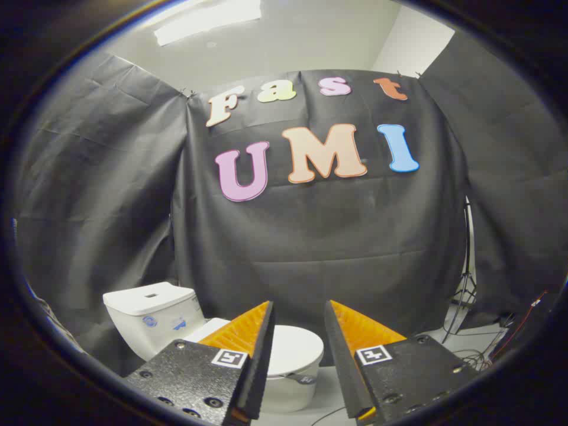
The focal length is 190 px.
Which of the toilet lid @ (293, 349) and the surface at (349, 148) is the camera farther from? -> The surface at (349, 148).
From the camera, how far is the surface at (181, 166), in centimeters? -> 93.2 centimeters.
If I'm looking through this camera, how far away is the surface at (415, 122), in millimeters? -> 806 millimeters.
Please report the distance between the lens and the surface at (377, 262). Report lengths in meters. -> 0.682 meters.
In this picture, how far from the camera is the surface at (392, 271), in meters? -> 0.663 meters.
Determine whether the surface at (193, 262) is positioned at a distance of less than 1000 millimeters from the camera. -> Yes.
